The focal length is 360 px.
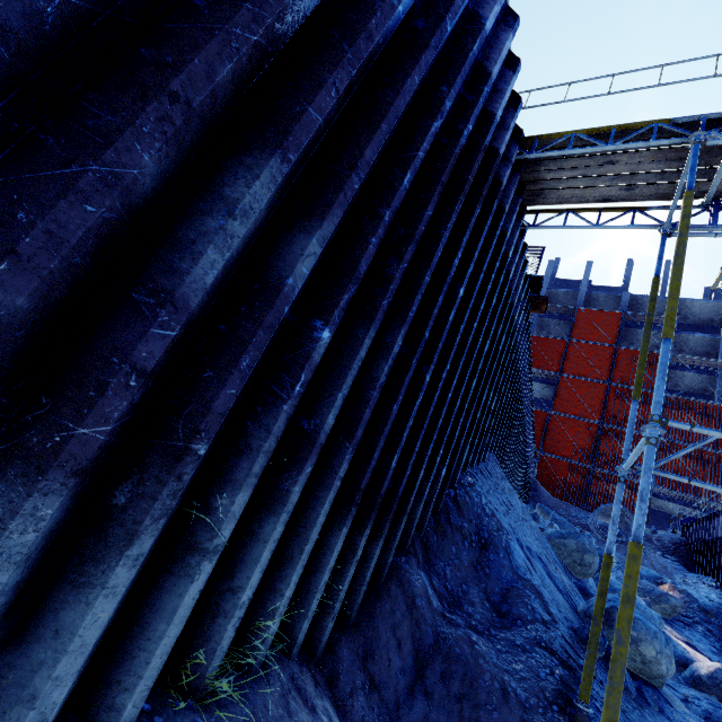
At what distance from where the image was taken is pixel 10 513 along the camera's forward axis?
50.9 inches

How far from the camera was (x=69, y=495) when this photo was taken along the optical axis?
1.45 m

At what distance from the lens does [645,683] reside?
5391mm

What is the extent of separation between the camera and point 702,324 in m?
37.4

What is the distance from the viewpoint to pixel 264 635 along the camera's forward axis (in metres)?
2.55

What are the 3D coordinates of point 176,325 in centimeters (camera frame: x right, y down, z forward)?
(-84, -16, 165)

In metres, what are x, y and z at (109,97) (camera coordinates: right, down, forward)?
(-0.94, -0.99, 1.35)

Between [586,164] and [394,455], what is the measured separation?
5721 millimetres

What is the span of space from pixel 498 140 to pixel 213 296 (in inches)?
197

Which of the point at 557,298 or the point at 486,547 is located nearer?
the point at 486,547

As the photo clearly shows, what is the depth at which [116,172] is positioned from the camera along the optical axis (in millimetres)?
1350

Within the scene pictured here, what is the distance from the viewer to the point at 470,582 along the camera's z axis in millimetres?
5250

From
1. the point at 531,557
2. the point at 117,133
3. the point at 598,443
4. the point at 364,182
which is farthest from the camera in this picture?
the point at 598,443

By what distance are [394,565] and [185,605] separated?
3251 millimetres

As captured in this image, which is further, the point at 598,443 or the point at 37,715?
the point at 598,443

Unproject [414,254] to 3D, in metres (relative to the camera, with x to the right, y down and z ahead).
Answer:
(0.56, -1.12, 3.79)

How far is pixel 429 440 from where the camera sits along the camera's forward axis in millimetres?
4949

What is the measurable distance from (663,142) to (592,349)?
35.1m

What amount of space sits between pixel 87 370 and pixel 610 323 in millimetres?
42464

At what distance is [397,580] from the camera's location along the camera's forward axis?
14.8ft

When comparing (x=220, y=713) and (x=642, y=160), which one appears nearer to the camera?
(x=220, y=713)

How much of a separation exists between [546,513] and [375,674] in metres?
18.8

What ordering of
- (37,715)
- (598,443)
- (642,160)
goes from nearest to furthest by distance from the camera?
(37,715), (642,160), (598,443)
